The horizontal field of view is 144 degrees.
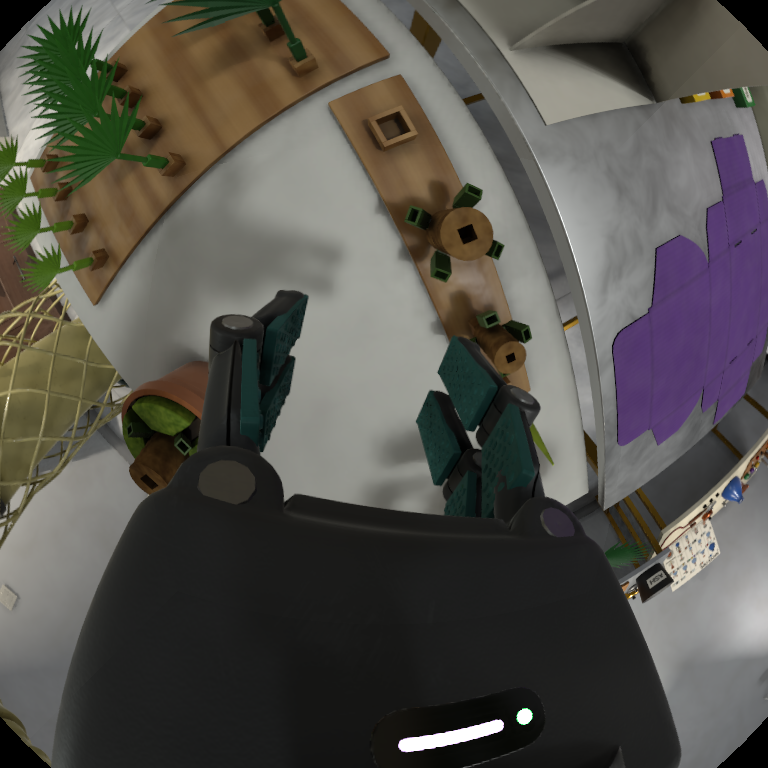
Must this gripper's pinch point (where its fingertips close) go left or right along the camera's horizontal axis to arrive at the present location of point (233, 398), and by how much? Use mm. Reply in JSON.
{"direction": "left", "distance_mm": 21}

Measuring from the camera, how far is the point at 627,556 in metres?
0.273

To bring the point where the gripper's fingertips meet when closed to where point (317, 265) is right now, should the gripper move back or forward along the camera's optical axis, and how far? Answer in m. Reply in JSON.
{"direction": "forward", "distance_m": 0.172}

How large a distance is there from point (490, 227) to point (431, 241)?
0.062 metres

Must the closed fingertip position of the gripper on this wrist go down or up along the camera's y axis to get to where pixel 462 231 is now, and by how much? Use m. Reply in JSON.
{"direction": "up", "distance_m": 0.123}

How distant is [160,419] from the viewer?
0.249m

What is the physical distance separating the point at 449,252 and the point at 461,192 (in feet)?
0.210

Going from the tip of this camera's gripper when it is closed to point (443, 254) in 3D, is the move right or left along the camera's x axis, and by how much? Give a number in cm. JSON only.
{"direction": "right", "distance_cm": 6.0}

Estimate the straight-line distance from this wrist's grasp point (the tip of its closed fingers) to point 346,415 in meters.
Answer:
0.275

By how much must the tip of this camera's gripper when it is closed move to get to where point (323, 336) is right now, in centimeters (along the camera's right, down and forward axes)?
(-6.2, -5.2, 21.3)

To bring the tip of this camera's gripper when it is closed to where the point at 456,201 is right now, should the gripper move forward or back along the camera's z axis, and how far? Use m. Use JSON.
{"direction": "forward", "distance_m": 0.095}

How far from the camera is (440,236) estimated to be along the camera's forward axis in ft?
0.675

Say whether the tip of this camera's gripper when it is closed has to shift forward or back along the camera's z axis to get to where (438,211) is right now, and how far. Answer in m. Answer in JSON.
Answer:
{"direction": "forward", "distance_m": 0.118}

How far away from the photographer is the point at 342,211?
27.4 cm

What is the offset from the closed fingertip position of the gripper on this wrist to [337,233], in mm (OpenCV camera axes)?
(-41, -152, 156)

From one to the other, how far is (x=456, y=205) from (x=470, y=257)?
0.202 feet

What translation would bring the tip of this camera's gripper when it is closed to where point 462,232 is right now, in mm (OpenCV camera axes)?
(71, -122, 96)

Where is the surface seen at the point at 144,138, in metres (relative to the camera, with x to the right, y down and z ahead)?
(-0.263, -0.269, 0.182)

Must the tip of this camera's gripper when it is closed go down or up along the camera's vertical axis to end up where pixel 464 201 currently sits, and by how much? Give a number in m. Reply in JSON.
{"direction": "up", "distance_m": 0.152}

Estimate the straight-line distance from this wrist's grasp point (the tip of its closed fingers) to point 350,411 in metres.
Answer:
0.271
